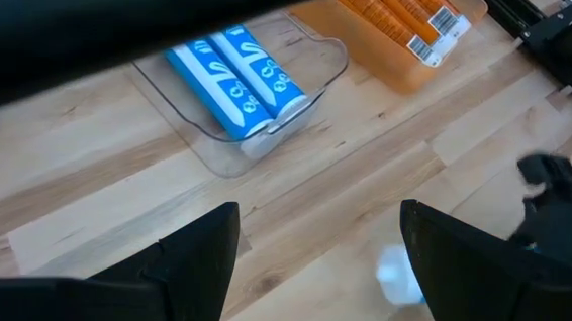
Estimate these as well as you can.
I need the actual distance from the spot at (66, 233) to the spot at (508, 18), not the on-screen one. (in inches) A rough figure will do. 29 inches.
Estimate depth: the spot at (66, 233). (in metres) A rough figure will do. 0.31 metres.
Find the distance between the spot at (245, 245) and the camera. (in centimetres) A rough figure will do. 34 centimetres.
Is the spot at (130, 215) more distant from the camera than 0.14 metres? Yes.
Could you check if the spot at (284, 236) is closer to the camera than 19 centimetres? No.
